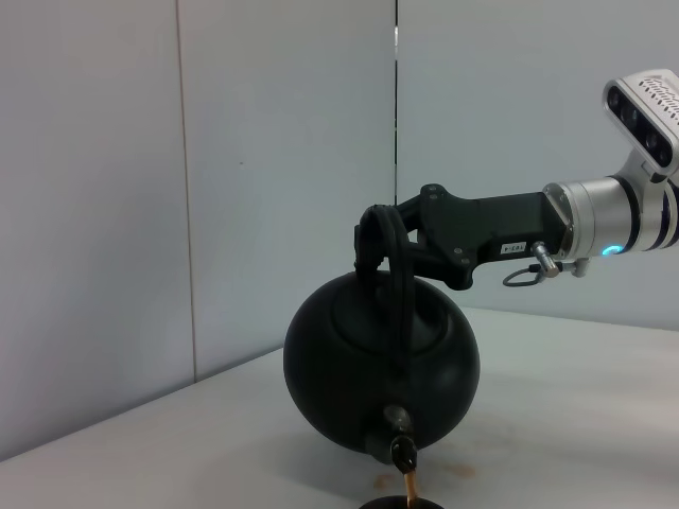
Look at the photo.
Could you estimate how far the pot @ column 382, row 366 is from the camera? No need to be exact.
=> 0.37 m
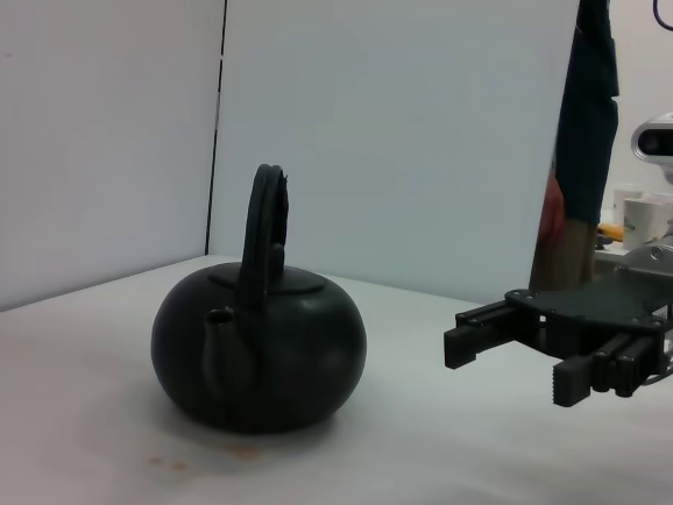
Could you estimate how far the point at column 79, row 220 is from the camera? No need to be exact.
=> 0.68 m
